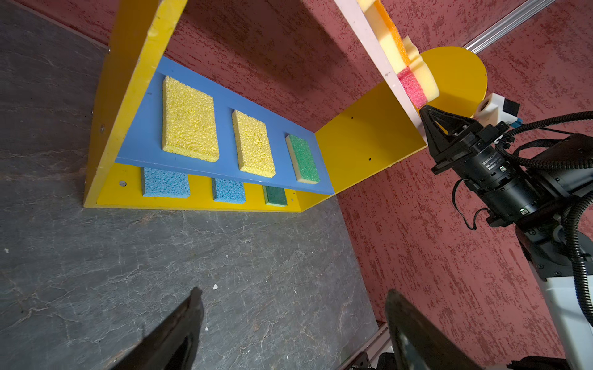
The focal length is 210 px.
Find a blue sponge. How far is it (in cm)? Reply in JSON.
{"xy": [165, 184], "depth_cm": 38.3}
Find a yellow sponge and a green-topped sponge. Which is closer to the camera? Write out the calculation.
Yellow sponge: at (190, 139), depth ≈ 30.0 cm
Green-topped sponge: at (303, 162), depth ≈ 50.4 cm
Compare the depths: 30.0 < 50.4
Closer to the camera: yellow sponge
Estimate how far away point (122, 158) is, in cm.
24.2
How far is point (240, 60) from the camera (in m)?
0.554
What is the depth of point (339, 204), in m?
0.991
